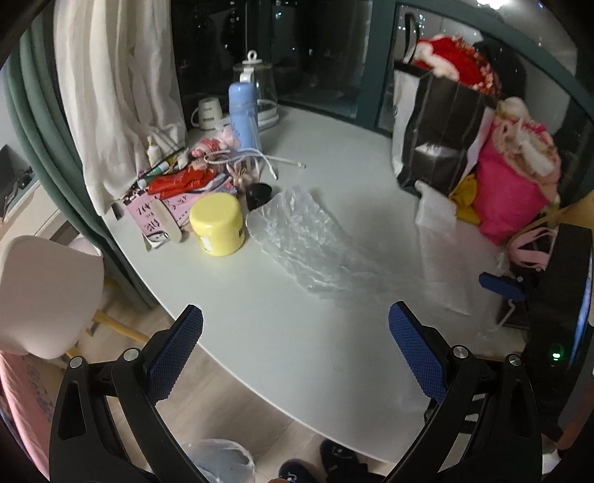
line length the yellow jar at <217, 224> to the white table at <297, 353> ... 21 cm
the white table at <297, 353> camera range ... 27 cm
pixel <181, 399>/the yellow jar at <217, 224> farther from lens ... Pixel <181, 399>
